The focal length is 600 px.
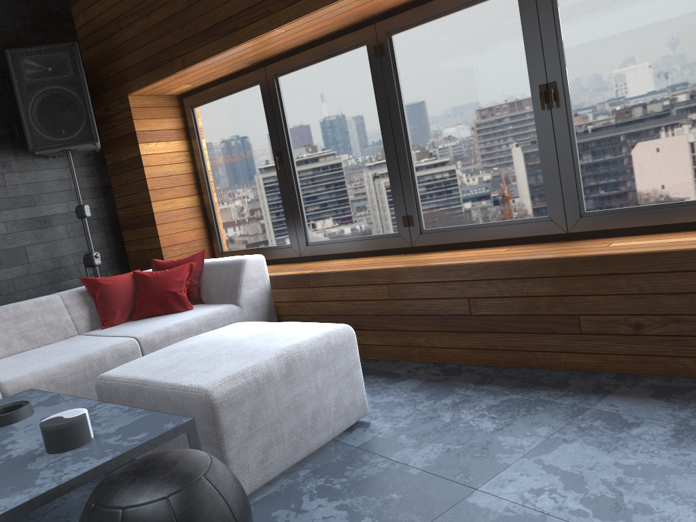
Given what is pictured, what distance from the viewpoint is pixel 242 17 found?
141 inches

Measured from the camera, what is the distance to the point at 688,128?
2686mm

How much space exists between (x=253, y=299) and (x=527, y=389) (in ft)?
5.87

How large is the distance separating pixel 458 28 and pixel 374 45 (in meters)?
0.55

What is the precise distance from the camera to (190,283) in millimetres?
3887

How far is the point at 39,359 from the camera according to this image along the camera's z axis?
2998 mm

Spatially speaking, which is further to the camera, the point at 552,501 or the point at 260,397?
the point at 260,397

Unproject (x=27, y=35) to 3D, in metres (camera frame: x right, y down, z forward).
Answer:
(-2.35, -1.64, 4.42)

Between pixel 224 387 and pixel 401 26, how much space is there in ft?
7.78

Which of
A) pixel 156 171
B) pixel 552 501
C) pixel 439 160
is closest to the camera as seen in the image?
pixel 552 501

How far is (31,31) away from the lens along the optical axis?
14.6ft

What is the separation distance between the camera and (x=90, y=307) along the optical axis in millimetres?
3671

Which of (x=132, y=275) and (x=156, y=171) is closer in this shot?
(x=132, y=275)

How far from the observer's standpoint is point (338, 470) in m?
2.21

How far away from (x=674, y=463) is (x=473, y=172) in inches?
75.4

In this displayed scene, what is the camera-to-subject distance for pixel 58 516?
1712 mm

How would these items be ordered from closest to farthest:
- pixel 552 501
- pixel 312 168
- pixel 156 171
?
pixel 552 501 → pixel 312 168 → pixel 156 171

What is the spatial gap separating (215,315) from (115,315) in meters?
0.62

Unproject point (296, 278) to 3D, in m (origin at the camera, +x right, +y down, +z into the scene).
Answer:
(-0.32, 0.12, 3.76)

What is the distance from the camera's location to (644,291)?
8.18ft

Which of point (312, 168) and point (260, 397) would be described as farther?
point (312, 168)

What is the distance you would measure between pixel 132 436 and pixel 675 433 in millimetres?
1743

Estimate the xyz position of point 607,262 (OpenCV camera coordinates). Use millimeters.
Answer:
(1105, 10, 2561)
